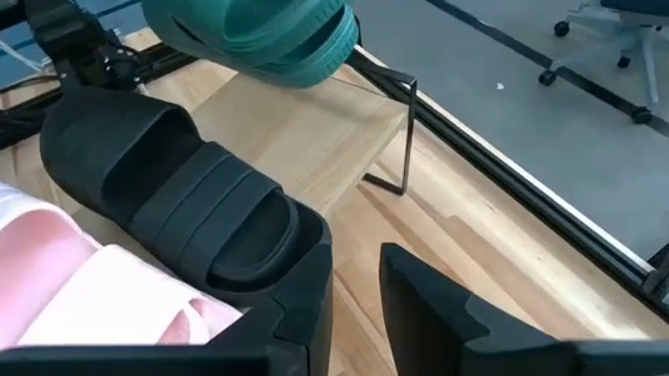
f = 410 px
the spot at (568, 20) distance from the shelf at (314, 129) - 2.259 m
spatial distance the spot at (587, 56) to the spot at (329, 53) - 2.095 m
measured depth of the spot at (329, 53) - 0.283 m
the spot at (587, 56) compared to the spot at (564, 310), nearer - the spot at (564, 310)
